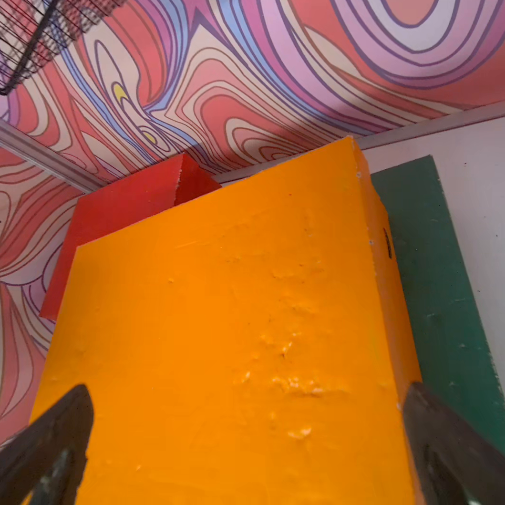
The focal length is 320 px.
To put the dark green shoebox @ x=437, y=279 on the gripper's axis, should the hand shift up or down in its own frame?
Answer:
down
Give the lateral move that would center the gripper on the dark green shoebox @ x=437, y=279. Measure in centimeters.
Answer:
right 15.4 centimeters
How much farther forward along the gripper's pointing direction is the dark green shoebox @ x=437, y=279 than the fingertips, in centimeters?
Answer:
15.7 centimeters
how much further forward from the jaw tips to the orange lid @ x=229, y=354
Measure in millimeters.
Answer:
89 millimeters
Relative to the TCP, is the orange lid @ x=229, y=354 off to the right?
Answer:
nope
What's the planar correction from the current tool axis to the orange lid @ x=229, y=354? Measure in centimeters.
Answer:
left 1.5 centimeters, down 8.1 centimeters
